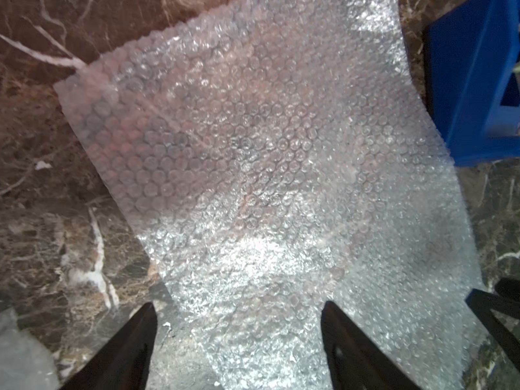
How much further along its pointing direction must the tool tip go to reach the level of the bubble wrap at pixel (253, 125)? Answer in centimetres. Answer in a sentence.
The axial distance from the jaws to the bubble wrap is 12.6 cm.
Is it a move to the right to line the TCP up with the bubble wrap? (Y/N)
Y
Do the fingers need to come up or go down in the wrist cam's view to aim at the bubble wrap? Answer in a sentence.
To line up on the bubble wrap, the camera view shows the gripper should go up.
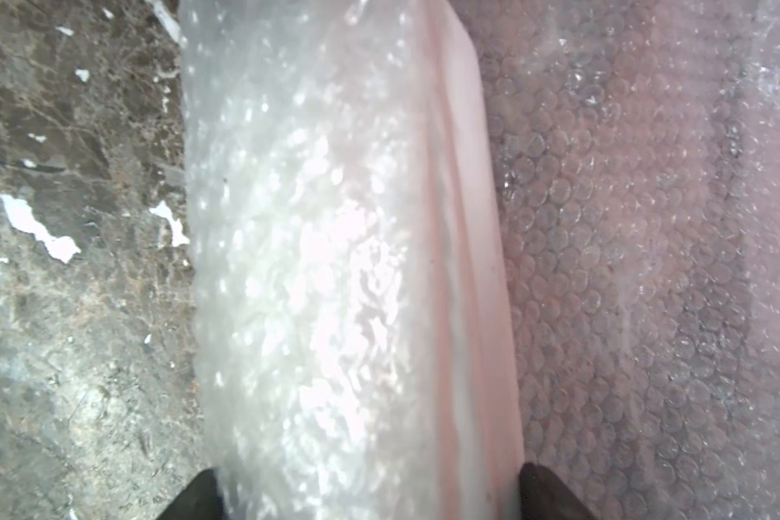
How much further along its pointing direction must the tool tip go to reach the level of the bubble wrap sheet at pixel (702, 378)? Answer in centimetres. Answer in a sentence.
The axial distance from the jaws to the bubble wrap sheet at pixel (702, 378) is 6.6 cm.
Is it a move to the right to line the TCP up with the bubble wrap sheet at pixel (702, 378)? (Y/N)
Y
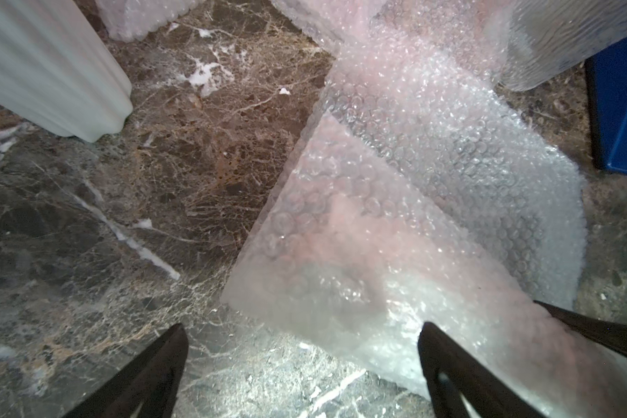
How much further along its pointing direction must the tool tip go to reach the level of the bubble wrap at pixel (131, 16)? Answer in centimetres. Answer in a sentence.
The axial distance from the jaws to the bubble wrap at pixel (131, 16) is 15.0 cm.
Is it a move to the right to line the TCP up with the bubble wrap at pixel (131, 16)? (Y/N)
N
